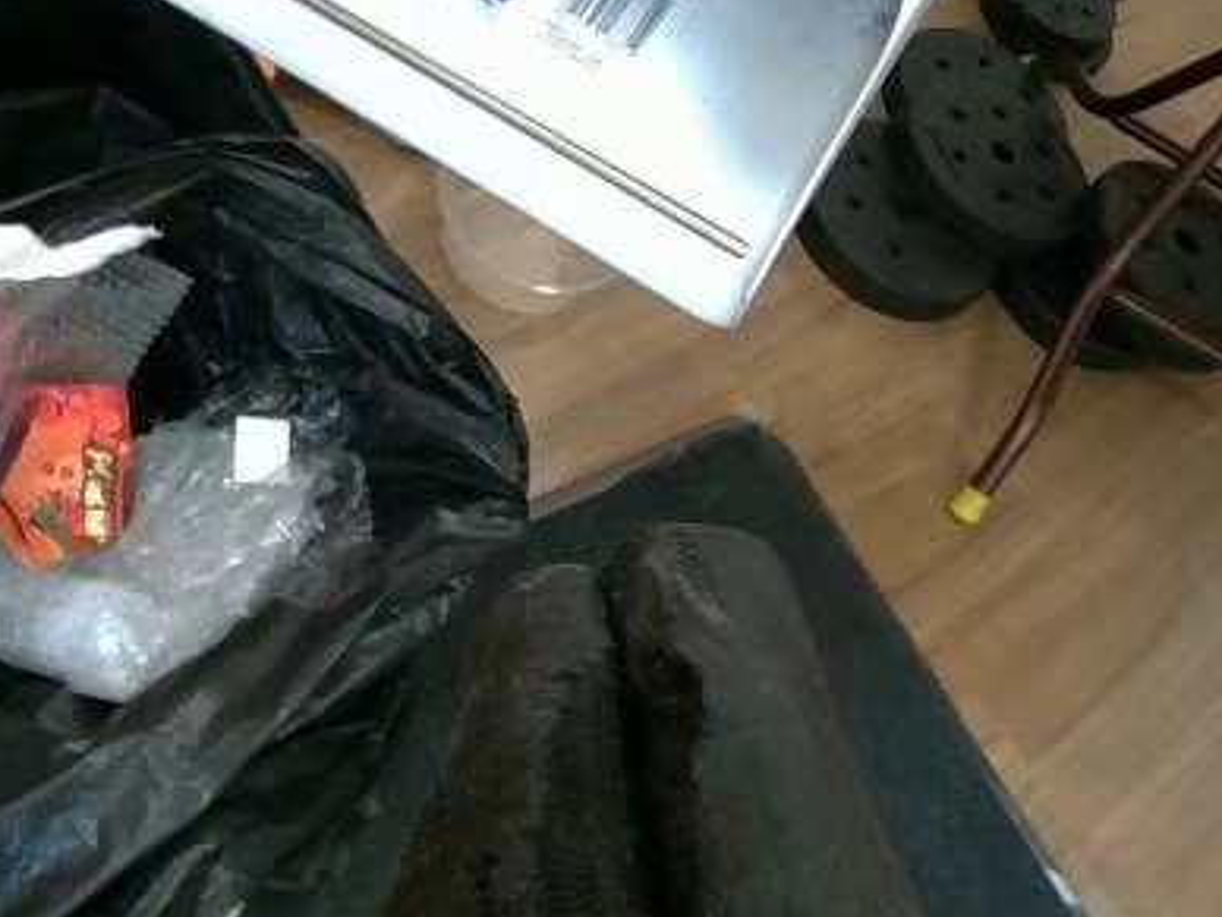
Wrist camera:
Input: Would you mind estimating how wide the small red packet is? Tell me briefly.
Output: 5.7cm or so.
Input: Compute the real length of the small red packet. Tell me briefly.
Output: Estimated 8.8cm.
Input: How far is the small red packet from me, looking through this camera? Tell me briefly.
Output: Estimated at 62.8cm.
